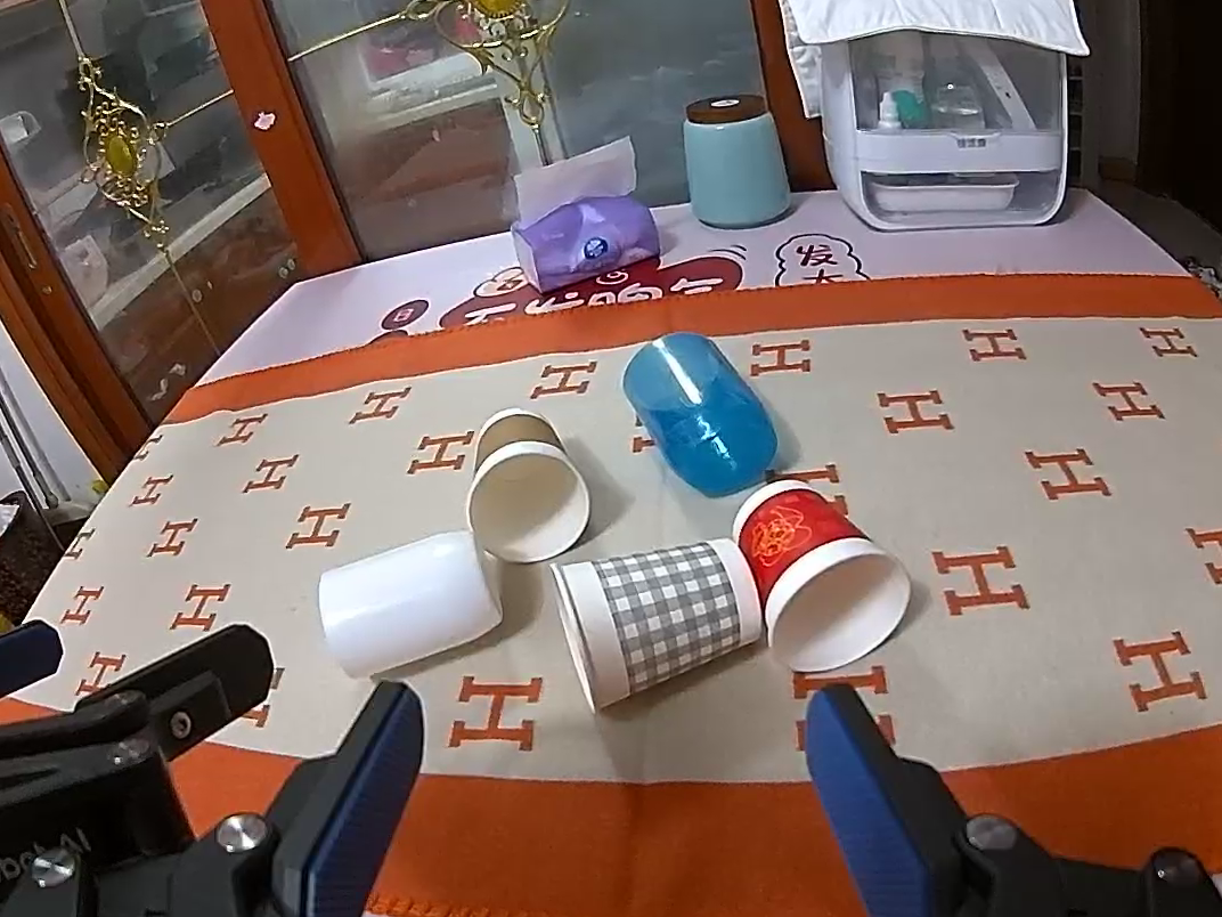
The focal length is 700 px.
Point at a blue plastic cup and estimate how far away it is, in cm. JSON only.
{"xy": [702, 416], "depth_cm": 40.6}
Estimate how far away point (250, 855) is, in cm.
7.3
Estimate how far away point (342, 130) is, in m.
0.804
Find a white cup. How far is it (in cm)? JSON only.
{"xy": [412, 601], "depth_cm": 35.0}
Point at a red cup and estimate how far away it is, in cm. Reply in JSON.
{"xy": [836, 597], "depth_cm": 31.1}
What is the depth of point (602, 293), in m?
0.659
